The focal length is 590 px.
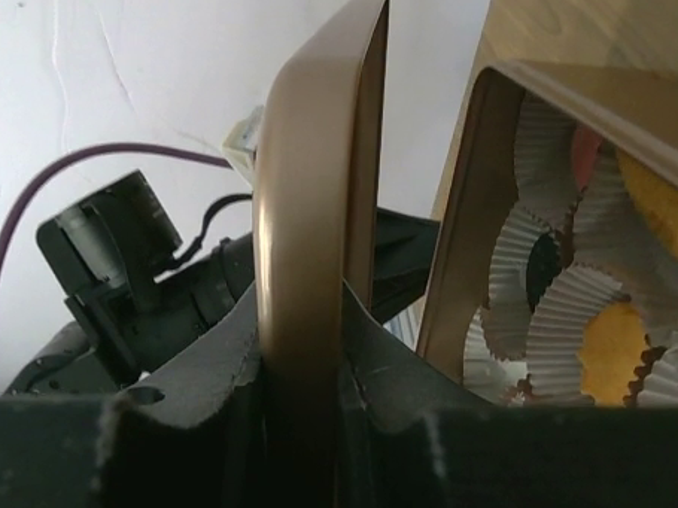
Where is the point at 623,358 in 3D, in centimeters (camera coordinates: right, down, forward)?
(9.4, 3.5, 19.9)

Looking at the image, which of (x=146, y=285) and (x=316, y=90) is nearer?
(x=316, y=90)

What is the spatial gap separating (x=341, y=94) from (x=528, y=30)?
0.964 feet

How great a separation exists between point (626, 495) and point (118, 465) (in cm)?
3.2

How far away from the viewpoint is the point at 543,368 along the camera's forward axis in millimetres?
244

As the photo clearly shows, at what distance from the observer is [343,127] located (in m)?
0.091

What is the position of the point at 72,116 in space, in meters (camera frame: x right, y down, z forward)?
(-0.227, -0.117, 0.480)

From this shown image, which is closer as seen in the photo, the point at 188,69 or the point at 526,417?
the point at 526,417

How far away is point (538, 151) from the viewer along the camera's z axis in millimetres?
256

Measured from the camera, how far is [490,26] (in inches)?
16.00

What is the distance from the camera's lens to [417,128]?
507 millimetres

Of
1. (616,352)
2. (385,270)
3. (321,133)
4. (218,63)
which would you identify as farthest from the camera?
(218,63)

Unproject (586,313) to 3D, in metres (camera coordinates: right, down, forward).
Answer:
(0.093, 0.023, 0.226)

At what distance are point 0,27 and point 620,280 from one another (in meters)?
0.471

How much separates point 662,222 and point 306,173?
14.2 cm

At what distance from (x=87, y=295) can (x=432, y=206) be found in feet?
1.084

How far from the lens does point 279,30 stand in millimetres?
458

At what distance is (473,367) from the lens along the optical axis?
12.41 inches

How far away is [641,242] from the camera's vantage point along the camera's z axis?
195mm

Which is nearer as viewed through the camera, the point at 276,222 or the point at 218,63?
the point at 276,222

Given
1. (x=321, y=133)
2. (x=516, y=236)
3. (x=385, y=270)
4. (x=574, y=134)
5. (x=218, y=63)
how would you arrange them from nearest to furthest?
(x=321, y=133)
(x=574, y=134)
(x=516, y=236)
(x=385, y=270)
(x=218, y=63)

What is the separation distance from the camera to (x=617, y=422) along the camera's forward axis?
3.8 cm

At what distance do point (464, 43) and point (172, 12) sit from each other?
232 millimetres
